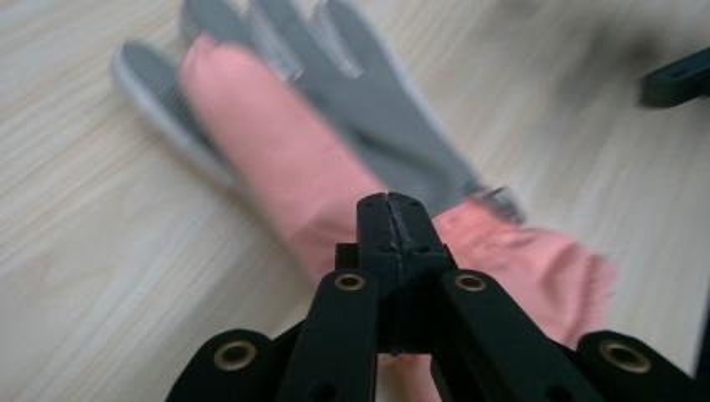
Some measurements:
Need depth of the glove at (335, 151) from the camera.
I'd estimate 145 mm.

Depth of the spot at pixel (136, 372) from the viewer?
The spot at pixel (136, 372) sits about 132 mm away.

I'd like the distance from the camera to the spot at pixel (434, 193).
Depth: 170 mm.

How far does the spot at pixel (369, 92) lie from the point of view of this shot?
Approximately 182 mm.

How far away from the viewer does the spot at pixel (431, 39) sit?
Estimated at 216 mm.

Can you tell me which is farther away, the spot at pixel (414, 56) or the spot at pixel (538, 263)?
The spot at pixel (414, 56) is further away.

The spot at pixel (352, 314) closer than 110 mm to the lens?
yep

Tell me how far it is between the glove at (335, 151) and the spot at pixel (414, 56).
Around 99 mm.

